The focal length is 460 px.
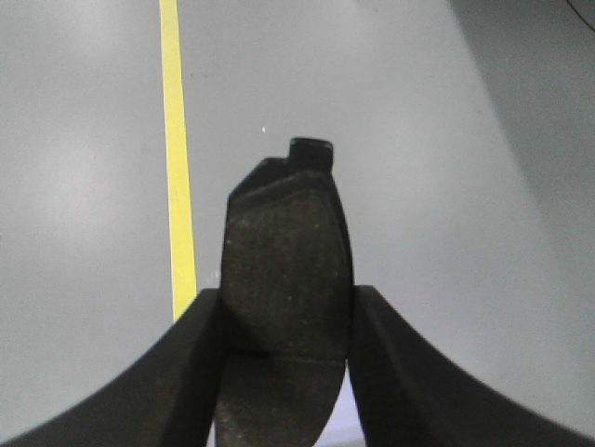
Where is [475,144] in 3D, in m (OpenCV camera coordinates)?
(0.482, -0.149, 1.174)

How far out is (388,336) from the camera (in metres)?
0.090

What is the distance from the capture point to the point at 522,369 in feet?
3.156

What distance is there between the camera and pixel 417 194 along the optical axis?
1.129 metres

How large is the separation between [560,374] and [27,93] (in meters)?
1.781

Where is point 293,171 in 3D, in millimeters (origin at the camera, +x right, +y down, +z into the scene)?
(2, -8, 118)

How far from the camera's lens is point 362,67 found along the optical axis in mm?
1617

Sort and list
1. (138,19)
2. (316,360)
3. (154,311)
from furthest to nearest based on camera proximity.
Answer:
1. (138,19)
2. (154,311)
3. (316,360)

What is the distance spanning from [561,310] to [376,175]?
0.507 metres

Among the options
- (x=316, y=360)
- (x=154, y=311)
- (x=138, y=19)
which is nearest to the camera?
(x=316, y=360)

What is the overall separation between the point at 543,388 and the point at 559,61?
90.5cm

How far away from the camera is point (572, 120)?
4.214ft

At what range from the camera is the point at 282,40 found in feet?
5.716

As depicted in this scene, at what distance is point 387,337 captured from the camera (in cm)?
8.9

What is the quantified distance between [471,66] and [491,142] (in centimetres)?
25.2

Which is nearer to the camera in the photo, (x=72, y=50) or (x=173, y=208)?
(x=173, y=208)

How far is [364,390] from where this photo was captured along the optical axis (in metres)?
0.104

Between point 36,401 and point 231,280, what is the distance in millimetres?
1115

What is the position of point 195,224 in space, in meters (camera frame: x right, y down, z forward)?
(-0.216, 0.051, 1.094)

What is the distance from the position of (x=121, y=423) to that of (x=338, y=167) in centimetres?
143.1

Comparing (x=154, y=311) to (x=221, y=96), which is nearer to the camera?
(x=154, y=311)

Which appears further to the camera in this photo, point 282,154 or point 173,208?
point 282,154

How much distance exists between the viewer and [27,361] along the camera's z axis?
3.145 feet
